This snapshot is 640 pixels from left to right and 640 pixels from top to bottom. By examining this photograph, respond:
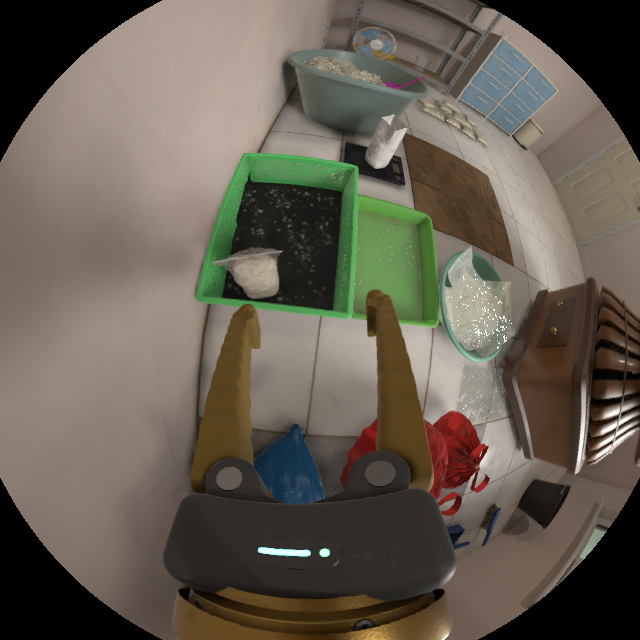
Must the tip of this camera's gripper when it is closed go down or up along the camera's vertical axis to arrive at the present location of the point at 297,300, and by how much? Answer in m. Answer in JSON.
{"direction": "up", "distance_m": 0.037}

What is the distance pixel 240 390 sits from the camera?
10.7 centimetres

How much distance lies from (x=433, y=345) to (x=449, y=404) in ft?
0.603

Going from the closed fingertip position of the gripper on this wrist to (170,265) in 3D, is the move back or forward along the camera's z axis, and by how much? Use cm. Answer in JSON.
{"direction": "forward", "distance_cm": 2.6}

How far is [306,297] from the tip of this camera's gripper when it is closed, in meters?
0.244

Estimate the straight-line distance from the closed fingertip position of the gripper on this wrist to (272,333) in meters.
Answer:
0.246

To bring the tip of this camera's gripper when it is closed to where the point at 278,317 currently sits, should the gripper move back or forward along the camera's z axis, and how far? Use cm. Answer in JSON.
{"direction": "forward", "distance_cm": 23.0}

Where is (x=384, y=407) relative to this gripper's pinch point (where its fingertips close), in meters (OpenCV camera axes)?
(0.035, 0.042, -0.153)

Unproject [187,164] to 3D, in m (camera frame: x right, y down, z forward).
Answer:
(-0.197, -0.231, 0.217)

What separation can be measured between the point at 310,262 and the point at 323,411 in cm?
34.0

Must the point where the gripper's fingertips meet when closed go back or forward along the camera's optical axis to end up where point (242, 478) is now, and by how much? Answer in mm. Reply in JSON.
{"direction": "back", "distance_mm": 184}

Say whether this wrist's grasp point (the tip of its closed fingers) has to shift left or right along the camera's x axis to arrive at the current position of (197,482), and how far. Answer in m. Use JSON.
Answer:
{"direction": "left", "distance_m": 0.033}

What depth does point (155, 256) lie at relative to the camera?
217 mm

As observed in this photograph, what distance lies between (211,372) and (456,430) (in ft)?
1.905

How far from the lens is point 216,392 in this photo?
0.317ft

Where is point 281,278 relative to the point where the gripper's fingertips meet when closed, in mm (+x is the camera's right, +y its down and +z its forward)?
(-77, -87, 237)

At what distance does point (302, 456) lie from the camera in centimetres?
37.1

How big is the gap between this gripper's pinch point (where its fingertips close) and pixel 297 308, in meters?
0.141

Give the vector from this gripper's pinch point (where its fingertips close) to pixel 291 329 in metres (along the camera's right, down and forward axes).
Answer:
(-0.053, 0.027, 0.231)

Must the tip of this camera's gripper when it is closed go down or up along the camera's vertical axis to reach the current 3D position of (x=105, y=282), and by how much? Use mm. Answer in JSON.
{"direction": "up", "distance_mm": 31}
